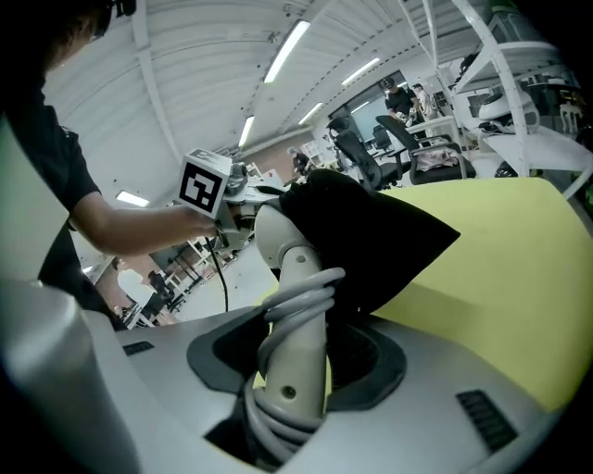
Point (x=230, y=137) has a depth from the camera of 3.166 meters.
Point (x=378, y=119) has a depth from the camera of 0.764 meters.
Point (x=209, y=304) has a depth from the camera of 2.138 meters.
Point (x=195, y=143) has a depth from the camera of 2.423 meters.
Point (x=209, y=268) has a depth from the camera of 3.175 meters.
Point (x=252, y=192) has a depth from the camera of 0.201 meters.
